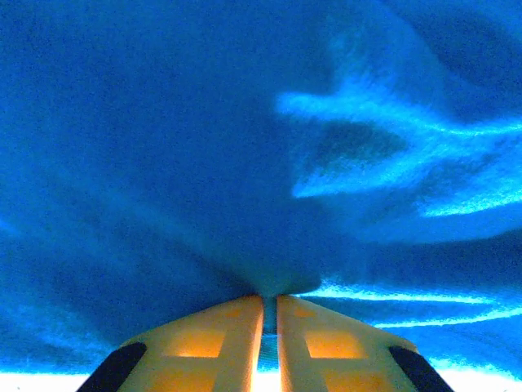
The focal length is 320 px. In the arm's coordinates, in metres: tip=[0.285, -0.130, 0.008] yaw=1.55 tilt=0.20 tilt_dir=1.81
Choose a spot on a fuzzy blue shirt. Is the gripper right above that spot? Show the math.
Fuzzy blue shirt: at (204, 147)
Spot straight below the gripper: (265, 312)
Error right in the image ≈ -0.013 m
Error up in the image ≈ 0.051 m
Image right, in the arm's axes = (cos(yaw), sin(yaw)) = (cos(1.55), sin(1.55)) = (0.021, 1.000)
Image up, in the arm's axes = (-sin(yaw), cos(yaw)) = (-1.000, 0.021)
Move = error right × image right + error up × image up = -0.013 × (0.021, 1.000) + 0.051 × (-1.000, 0.021) = (-0.051, -0.012) m
Target = tip + move = (0.285, -0.130) + (-0.051, -0.012) = (0.234, -0.142) m
Length of the move = √((-0.051)² + (-0.012)²) = 0.052 m
Lined up (within 0.02 m)? 0.052 ≥ 0.02, so no
